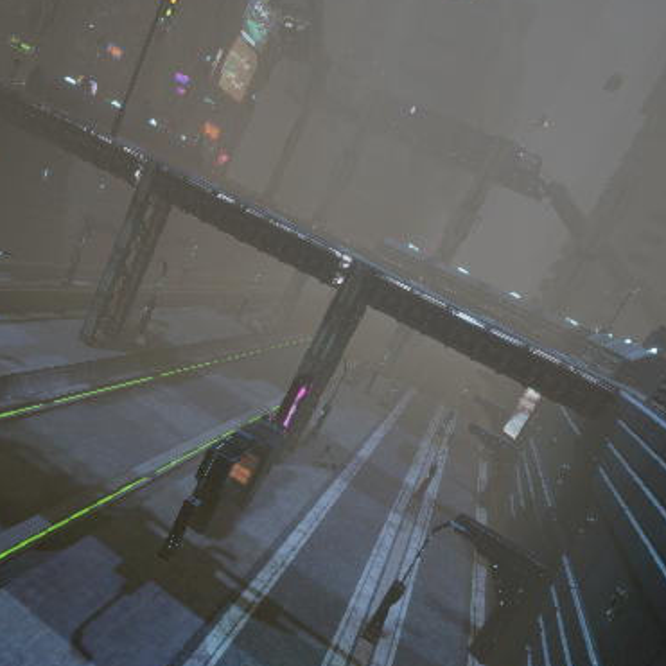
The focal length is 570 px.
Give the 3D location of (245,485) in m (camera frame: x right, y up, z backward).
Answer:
(-4.10, -6.90, -25.67)

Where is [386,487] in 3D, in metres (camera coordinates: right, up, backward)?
(3.13, -9.63, -36.41)

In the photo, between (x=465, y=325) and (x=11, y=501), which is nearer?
(x=11, y=501)

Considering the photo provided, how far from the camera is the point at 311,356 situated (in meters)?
30.6

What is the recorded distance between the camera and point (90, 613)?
53.6ft

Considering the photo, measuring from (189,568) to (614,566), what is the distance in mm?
13865

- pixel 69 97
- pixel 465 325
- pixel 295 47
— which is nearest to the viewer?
pixel 465 325

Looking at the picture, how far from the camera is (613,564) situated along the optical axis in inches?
734

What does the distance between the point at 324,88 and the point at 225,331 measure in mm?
39615

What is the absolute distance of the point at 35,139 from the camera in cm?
3896

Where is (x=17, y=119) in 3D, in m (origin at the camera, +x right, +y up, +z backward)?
(-20.08, 13.53, -34.30)

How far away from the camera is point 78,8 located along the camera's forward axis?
4226cm

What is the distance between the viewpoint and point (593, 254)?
68.9 metres

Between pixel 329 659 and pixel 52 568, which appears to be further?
pixel 329 659

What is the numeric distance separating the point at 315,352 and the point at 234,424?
814cm

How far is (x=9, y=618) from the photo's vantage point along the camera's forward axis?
1479 cm

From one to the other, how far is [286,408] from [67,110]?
99.9 feet

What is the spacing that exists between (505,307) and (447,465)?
2112 cm

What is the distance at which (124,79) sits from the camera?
2361 inches

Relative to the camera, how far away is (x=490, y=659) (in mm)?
24242

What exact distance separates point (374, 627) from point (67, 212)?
1555 inches

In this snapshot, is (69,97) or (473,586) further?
(69,97)

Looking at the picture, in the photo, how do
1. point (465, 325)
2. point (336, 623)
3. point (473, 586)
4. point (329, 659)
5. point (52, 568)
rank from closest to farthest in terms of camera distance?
point (52, 568) < point (329, 659) < point (336, 623) < point (465, 325) < point (473, 586)
